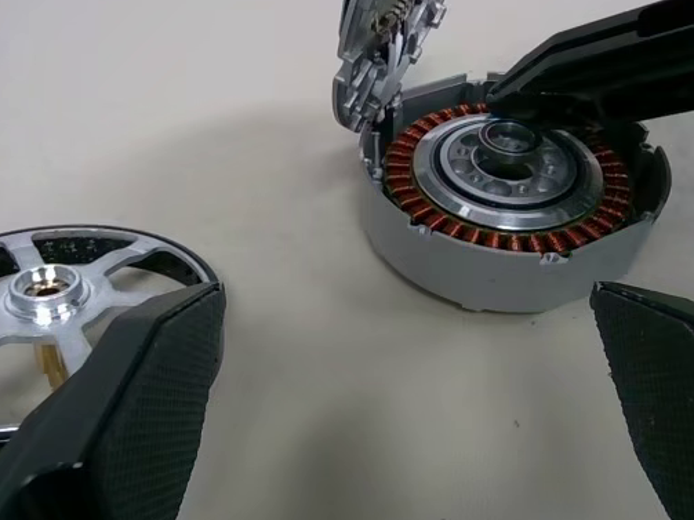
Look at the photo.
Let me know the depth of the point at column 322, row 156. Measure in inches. The z-distance from the camera to the point at column 322, row 156 is 8.4 in.
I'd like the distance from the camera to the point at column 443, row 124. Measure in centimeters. In this image, the depth of the point at column 443, row 124 is roughly 19.2 cm.
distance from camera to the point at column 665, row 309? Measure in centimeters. Relative to the camera, the point at column 665, row 309 sits at a depth of 7.8 cm.
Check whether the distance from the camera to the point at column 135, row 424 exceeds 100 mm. No.
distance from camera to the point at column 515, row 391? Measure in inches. The depth of the point at column 515, row 391 is 5.7 in.
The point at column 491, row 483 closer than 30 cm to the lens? Yes.
